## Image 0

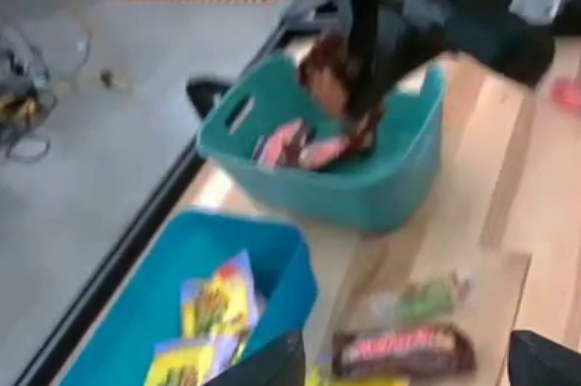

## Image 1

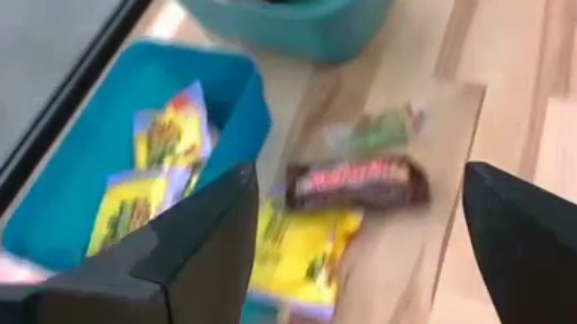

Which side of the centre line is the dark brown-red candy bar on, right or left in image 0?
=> right
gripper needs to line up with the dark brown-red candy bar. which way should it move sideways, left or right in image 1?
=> right
